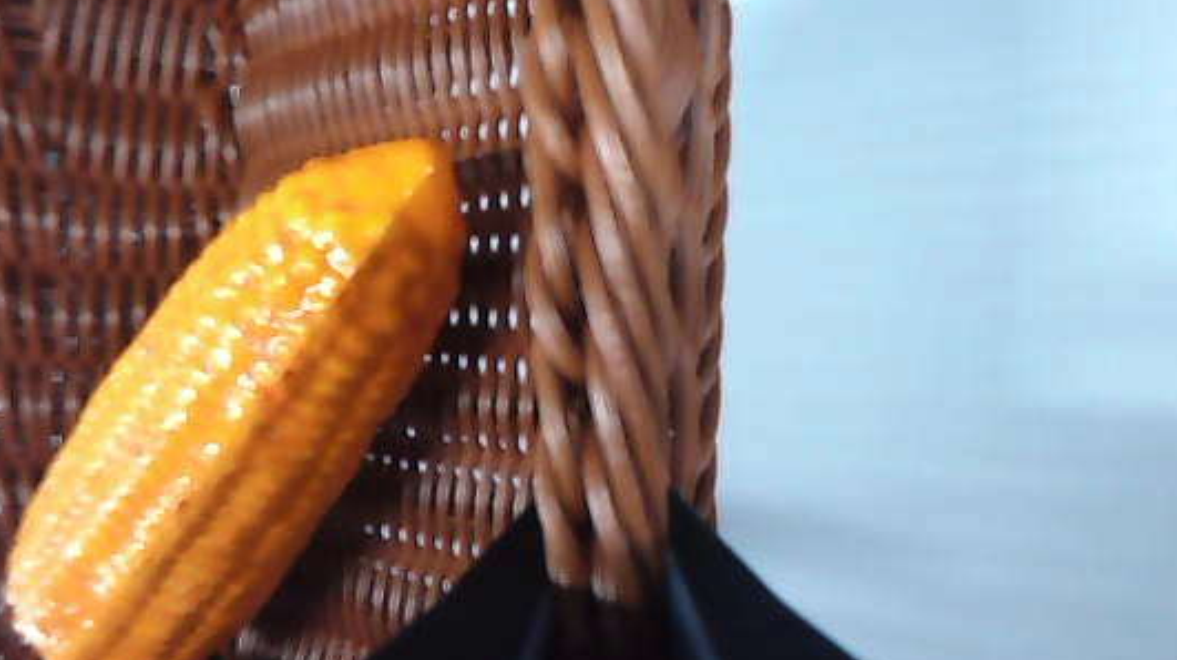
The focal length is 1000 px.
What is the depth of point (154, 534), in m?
0.175
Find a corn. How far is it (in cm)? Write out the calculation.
Position in the image: (198, 472)
Endpoints: (135, 337), (346, 480)
Size in pixels = √((346 - 135)² + (480 - 337)²) = 255 px
Real size ≈ 4.7 cm
Depth = focal length · real size / size in pixels = 1000 · 4.7 / 255 = 18.4 cm
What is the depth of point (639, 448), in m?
0.105
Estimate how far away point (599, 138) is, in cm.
10.4
